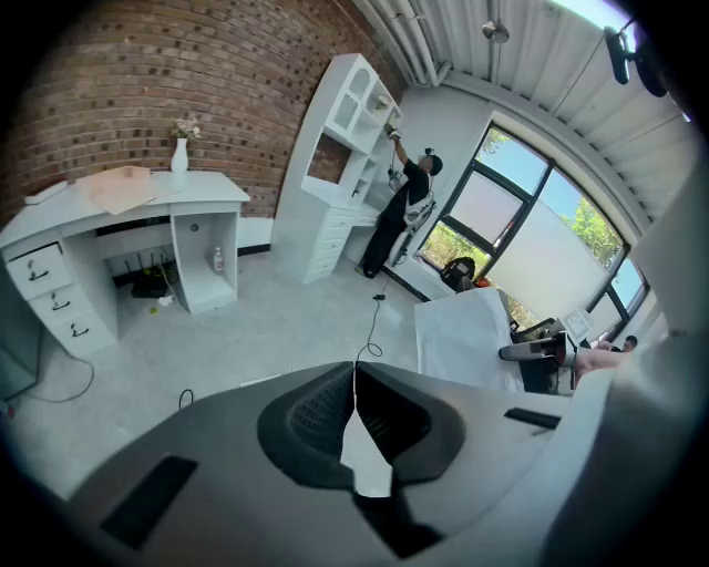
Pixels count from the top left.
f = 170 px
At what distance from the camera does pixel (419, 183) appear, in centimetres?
Estimated at 144.9 cm.
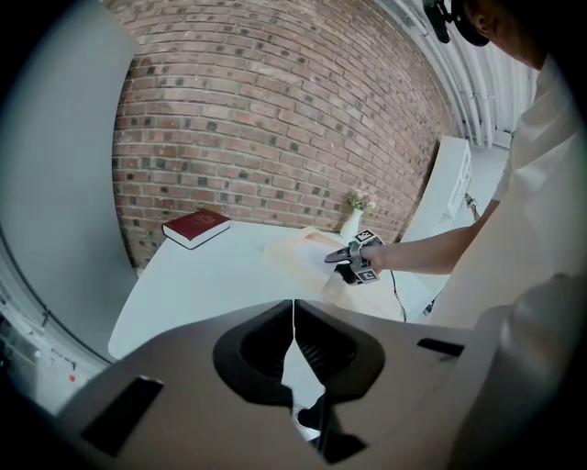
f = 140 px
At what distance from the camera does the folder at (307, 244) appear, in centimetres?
Estimated at 67.1 cm.
